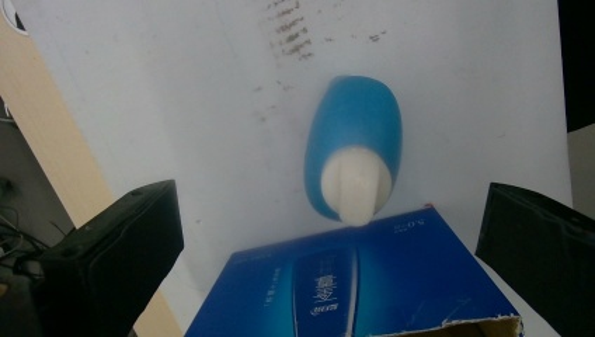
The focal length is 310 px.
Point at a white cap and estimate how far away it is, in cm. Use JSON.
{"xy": [355, 176], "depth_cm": 13.5}
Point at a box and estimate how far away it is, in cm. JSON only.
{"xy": [383, 278], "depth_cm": 25.0}
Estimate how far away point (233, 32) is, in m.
0.305
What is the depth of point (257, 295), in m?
0.278
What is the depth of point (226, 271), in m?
0.337
